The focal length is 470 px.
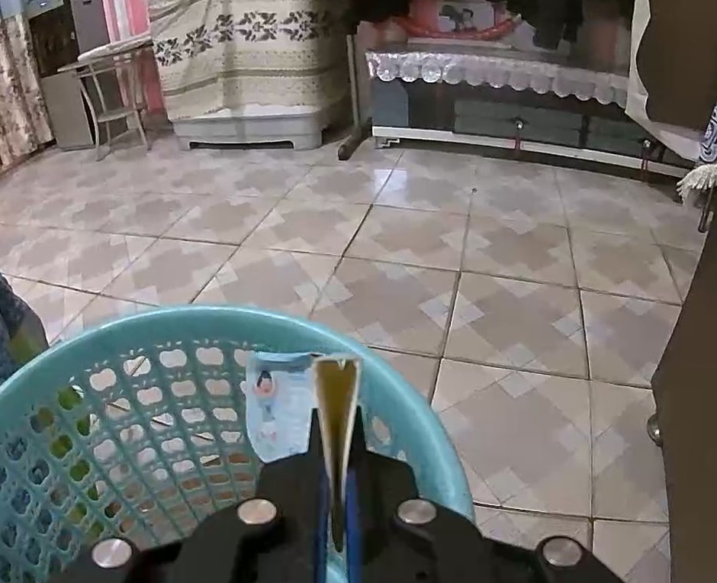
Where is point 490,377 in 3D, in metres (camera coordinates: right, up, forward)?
(0.257, -0.165, 0.880)

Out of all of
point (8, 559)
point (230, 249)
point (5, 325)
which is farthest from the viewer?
point (230, 249)

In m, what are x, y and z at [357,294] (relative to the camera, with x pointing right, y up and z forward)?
(-0.003, -0.006, 1.107)

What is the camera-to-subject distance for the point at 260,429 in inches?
8.02

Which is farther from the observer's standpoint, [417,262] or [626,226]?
[626,226]

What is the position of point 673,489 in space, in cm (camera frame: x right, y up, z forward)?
(49.5, -30.4, 56.4)

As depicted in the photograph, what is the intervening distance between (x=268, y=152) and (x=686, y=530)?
1.934 m

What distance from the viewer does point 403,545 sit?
2.85 inches

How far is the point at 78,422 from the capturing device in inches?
9.58

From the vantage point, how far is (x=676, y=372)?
62.6cm

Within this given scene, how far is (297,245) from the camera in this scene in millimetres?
1302

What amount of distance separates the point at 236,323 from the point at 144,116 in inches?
101.32

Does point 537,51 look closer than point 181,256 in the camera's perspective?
No

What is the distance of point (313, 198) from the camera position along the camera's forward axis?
1.529 m

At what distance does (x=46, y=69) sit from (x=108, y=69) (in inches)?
21.21

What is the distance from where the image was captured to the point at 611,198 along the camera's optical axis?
1.492m

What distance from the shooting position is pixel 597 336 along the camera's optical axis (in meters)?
0.946

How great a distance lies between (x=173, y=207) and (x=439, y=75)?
111.3 cm

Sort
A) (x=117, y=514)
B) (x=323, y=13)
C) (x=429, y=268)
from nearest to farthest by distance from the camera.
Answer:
(x=117, y=514)
(x=429, y=268)
(x=323, y=13)

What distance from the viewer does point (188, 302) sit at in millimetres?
1143

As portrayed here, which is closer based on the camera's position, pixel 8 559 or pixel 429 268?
pixel 8 559

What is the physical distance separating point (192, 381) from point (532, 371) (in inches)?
30.01

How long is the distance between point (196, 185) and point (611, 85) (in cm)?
162.9
